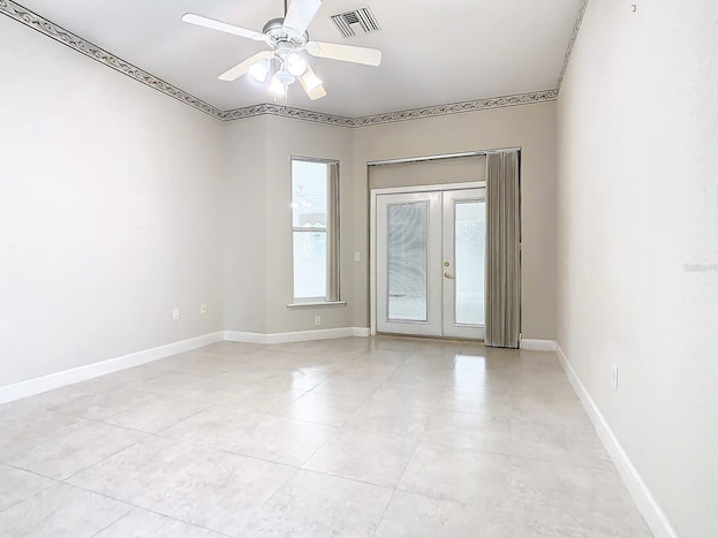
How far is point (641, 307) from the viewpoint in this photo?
170 cm

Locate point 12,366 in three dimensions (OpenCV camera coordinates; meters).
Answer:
(-2.67, 0.75, 3.01)

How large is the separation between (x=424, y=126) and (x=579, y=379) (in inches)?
139

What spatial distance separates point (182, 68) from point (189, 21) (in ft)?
6.57

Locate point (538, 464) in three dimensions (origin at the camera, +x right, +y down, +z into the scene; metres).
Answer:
(0.94, 1.02, 2.05)

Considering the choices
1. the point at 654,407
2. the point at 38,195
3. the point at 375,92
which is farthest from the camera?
the point at 375,92

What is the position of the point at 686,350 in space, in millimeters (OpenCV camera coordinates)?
(1076, 269, 1293)

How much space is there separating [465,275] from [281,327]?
8.17ft

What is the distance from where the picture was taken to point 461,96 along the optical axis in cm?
471

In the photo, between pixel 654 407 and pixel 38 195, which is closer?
pixel 654 407

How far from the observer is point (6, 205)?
2.96 m

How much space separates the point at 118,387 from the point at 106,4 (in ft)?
10.0

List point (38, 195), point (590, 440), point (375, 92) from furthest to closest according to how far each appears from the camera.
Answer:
point (375, 92) > point (38, 195) > point (590, 440)

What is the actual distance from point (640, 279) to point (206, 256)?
463 centimetres

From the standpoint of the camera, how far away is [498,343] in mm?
4789

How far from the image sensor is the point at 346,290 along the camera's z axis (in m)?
5.51

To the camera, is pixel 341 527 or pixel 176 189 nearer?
pixel 341 527

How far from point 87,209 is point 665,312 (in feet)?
14.0

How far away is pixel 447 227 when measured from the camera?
5.19 meters

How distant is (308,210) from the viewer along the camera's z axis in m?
5.38

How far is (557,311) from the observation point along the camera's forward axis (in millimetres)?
4483

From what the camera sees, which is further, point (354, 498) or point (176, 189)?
point (176, 189)

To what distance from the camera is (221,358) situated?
4.31 metres
